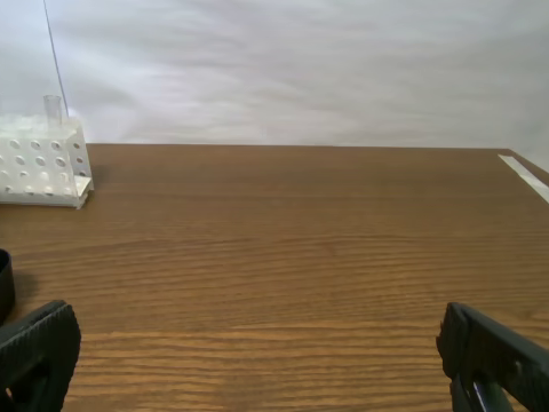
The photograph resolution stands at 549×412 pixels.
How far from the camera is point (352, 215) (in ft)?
1.552

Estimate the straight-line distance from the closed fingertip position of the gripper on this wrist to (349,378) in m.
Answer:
0.212

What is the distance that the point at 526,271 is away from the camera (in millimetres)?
406

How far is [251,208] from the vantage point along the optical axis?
46.7 cm

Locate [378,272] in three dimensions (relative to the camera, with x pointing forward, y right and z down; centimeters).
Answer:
(38.5, 10.5, 6.8)

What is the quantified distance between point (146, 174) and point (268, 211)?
18.7 centimetres

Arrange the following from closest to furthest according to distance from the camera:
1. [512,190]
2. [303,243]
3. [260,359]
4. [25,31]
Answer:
1. [260,359]
2. [303,243]
3. [25,31]
4. [512,190]

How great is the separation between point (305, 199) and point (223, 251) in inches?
5.98

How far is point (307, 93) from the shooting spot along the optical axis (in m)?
0.608

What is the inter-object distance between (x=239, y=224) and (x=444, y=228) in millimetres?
249

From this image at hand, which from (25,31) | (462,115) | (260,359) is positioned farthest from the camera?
(462,115)

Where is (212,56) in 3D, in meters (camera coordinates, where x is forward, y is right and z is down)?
(0.556, -0.094, -0.223)

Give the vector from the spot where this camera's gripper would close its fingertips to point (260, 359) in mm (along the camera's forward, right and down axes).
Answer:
(186, -7, 86)

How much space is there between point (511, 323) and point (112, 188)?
466 millimetres

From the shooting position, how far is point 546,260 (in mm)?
428

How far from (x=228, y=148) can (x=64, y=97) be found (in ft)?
0.850

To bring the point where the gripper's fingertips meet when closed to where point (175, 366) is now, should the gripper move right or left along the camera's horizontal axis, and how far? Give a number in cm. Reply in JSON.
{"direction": "left", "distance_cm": 6.9}

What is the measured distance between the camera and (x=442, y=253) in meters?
0.421

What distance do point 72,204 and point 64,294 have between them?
15.1 cm

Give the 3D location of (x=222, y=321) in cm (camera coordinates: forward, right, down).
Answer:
(31.3, -4.4, 9.7)

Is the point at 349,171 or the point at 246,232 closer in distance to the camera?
the point at 246,232

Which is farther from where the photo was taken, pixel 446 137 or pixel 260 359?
pixel 446 137

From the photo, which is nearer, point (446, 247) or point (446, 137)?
point (446, 247)

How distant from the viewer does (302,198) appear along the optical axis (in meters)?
0.499

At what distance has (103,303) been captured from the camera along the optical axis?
1.040ft

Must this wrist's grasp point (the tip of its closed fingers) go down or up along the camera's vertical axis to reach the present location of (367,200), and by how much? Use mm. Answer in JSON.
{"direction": "up", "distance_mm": 38}

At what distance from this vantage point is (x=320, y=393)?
0.874ft
